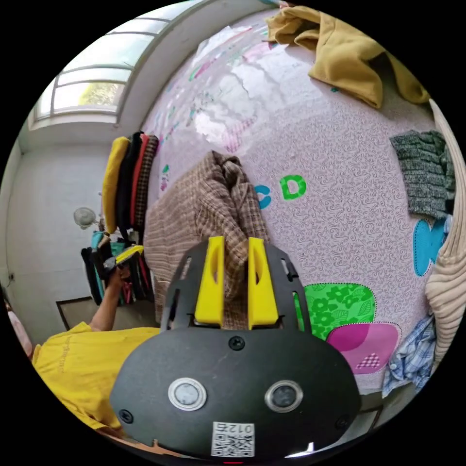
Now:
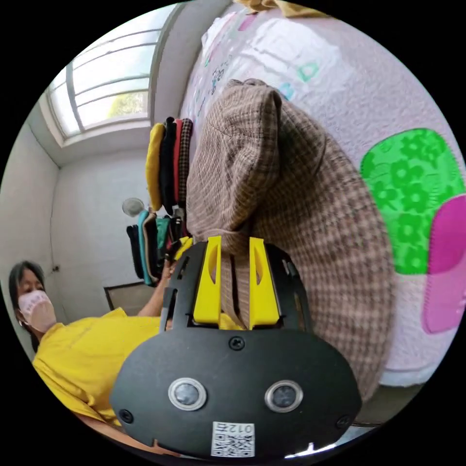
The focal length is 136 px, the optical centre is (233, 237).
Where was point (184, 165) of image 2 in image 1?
[143, 187]
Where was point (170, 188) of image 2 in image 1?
[127, 213]
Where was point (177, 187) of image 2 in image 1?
[134, 210]
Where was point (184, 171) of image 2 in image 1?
[142, 194]
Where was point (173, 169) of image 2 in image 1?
[131, 191]
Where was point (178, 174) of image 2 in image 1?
[136, 197]
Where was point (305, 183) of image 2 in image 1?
hidden
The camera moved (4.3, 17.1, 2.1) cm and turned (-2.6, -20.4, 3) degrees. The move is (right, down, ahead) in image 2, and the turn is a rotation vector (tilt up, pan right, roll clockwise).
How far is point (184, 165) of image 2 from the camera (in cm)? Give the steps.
Same point in image 1: (143, 187)
Lens distortion: too large to triangulate
Depth by eye ≈ 79.9 cm
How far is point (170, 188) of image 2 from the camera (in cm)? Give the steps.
Same point in image 1: (127, 213)
Lens distortion: too large to triangulate
Depth by eye ≈ 80.9 cm
